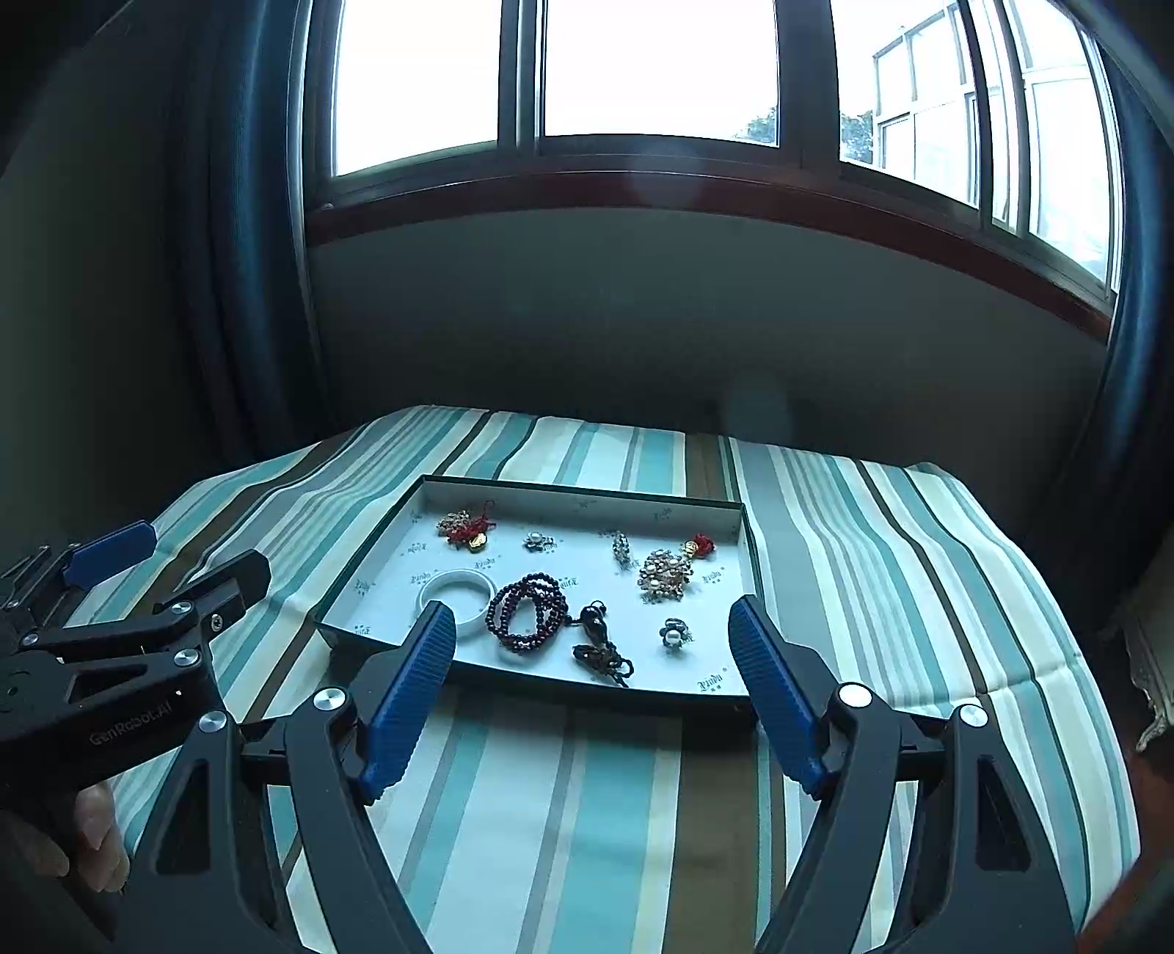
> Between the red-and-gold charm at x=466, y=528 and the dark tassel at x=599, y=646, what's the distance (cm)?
18.3 cm
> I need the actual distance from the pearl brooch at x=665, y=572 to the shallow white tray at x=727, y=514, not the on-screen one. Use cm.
9.1 cm
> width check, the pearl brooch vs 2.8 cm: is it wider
Yes
